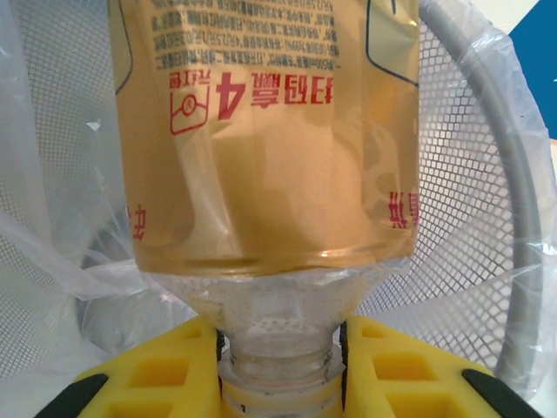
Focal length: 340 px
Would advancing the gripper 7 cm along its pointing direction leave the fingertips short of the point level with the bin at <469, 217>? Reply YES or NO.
NO
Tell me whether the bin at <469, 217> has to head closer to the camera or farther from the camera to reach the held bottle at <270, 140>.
closer
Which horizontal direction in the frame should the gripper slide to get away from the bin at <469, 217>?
left
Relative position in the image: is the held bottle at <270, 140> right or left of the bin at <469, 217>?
left
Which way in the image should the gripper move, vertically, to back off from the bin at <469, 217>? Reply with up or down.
down
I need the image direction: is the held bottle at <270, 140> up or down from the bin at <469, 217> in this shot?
up
